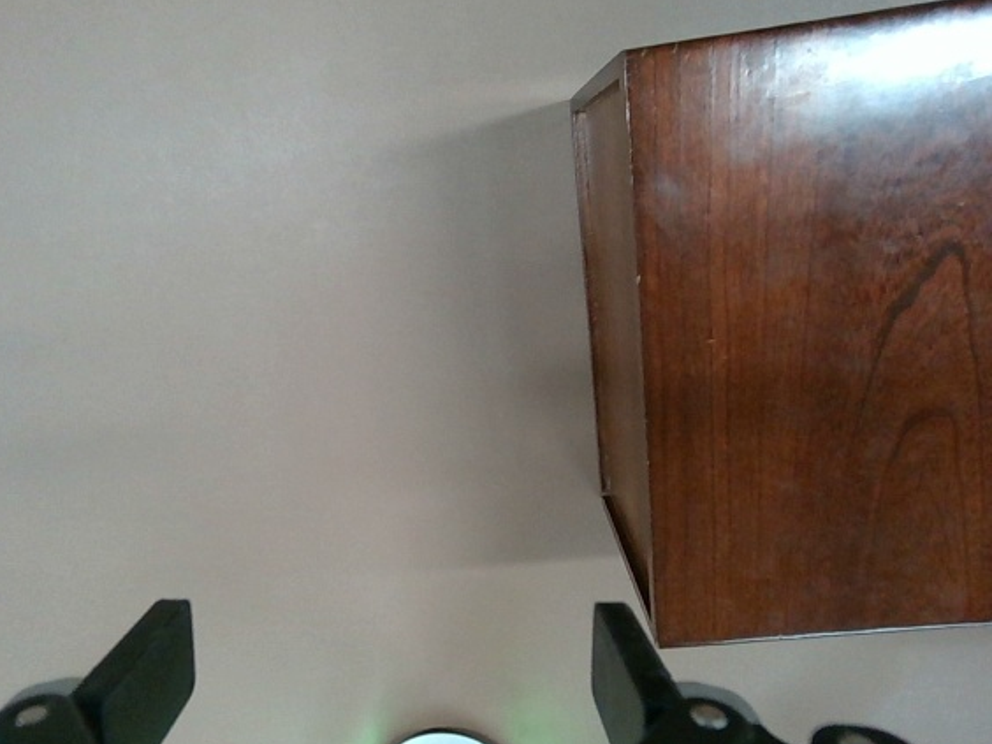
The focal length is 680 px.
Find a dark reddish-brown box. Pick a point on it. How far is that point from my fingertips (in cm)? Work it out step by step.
Where the fingertips would meet: pixel (391, 638), depth: about 16.4 cm
Dark reddish-brown box: pixel (787, 180), depth: about 34.3 cm
Forward = object depth - fingertip depth = 34.3 - 16.4 = 17.9 cm
Right of the fingertips: about 18.9 cm
Down from the fingertips: about -16.4 cm
Total distance = sqrt(forward^2 + right^2 + down^2) = sqrt(17.9^2 + 18.9^2 + (-16.4)^2) = 30.8 cm
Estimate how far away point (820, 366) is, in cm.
36.7
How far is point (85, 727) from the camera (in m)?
0.102
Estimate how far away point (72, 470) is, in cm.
65.4
